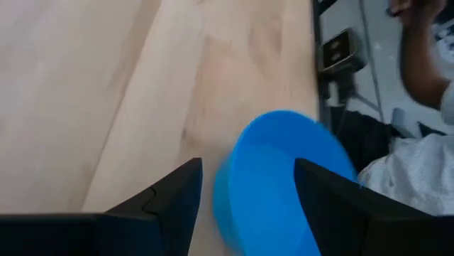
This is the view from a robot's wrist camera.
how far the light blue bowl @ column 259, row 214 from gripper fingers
9.7 centimetres from the fingertips.

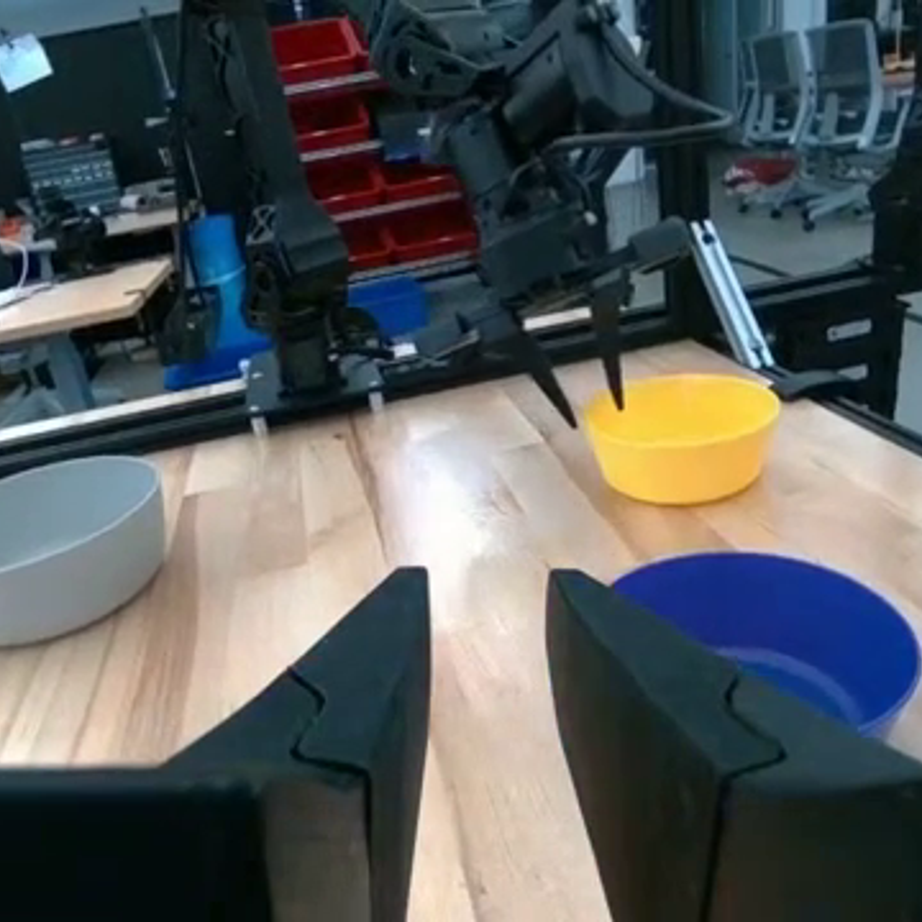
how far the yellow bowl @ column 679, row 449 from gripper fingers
39.9 centimetres from the fingertips.

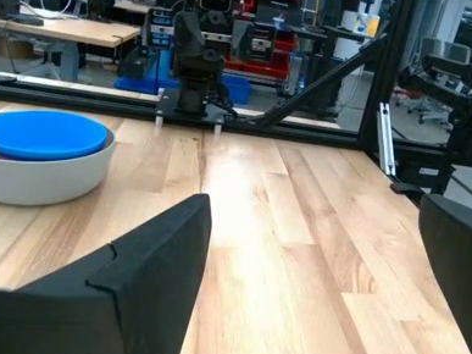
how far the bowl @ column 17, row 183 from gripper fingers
38.7 centimetres from the fingertips.

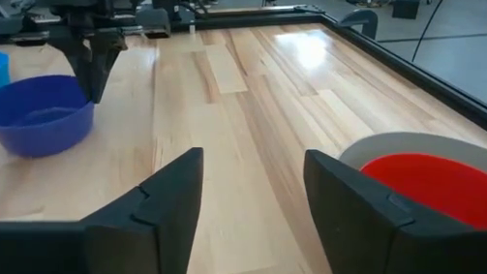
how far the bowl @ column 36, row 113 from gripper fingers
39.4 centimetres from the fingertips.

